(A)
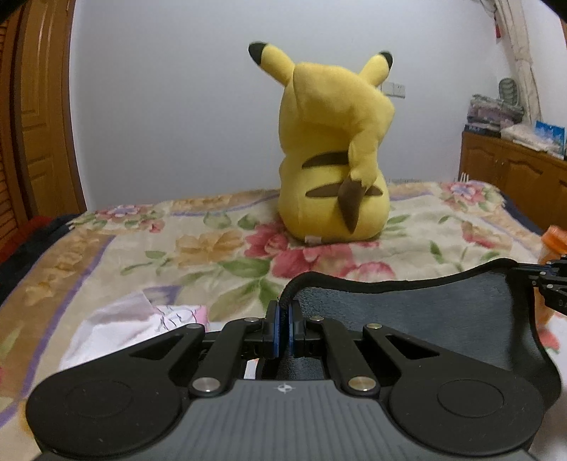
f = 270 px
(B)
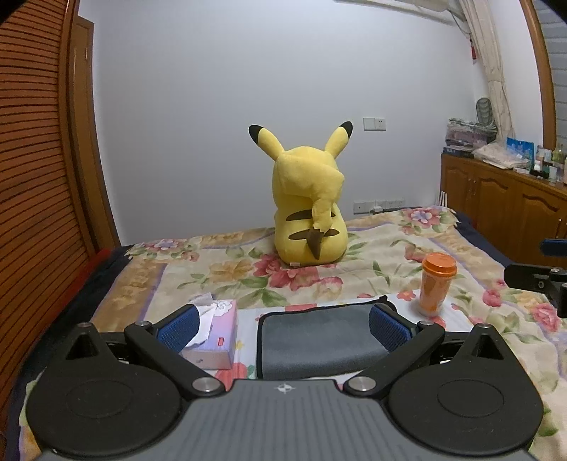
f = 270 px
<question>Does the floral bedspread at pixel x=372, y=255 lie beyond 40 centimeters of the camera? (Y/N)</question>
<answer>Y</answer>
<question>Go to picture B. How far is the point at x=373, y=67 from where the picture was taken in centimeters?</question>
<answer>about 143.9 centimeters</answer>
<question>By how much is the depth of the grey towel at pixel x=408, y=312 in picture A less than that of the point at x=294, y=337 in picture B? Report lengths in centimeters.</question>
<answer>30.0 centimeters</answer>
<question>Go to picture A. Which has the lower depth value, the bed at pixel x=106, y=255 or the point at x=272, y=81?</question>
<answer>the bed at pixel x=106, y=255</answer>
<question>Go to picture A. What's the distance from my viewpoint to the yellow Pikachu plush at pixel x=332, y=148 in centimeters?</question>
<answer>about 45.2 centimeters</answer>
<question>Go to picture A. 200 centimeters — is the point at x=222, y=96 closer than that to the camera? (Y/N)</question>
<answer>Y</answer>
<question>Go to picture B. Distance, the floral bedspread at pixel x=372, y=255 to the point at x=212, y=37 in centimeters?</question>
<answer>about 163.6 centimeters</answer>
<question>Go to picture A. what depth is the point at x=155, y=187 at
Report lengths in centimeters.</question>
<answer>about 138.8 centimeters</answer>
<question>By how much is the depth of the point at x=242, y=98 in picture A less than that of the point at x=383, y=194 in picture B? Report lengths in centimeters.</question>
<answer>60.2 centimeters</answer>
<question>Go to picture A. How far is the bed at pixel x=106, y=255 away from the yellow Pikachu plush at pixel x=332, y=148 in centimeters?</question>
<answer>about 48.4 centimeters</answer>
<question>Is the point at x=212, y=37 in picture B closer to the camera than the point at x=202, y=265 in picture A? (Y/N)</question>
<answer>N</answer>
